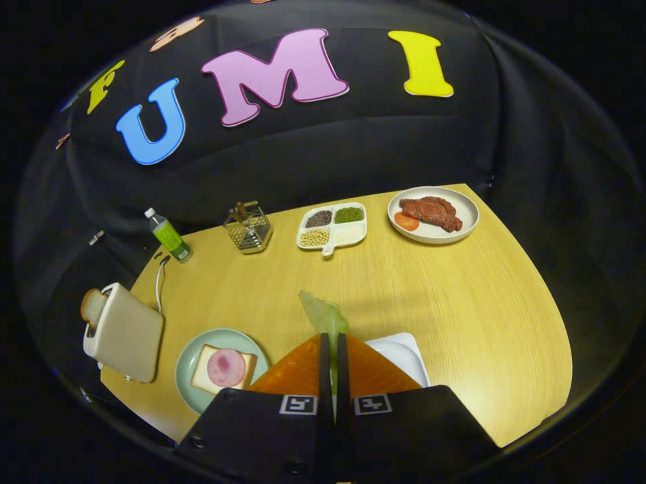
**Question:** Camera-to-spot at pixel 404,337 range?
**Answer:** ~25.9 cm.

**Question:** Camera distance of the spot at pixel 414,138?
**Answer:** ~55.1 cm.

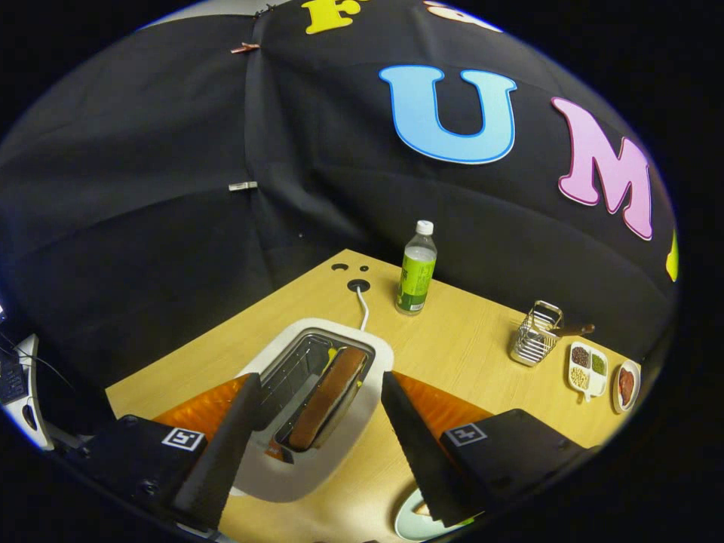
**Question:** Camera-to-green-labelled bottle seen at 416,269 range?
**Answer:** ~47.0 cm.

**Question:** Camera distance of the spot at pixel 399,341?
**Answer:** ~45.2 cm.

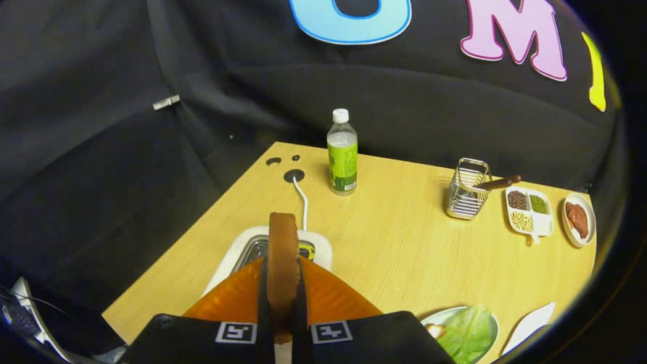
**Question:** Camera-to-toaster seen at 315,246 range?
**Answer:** ~26.6 cm.

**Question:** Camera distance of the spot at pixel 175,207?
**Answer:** ~76.8 cm.

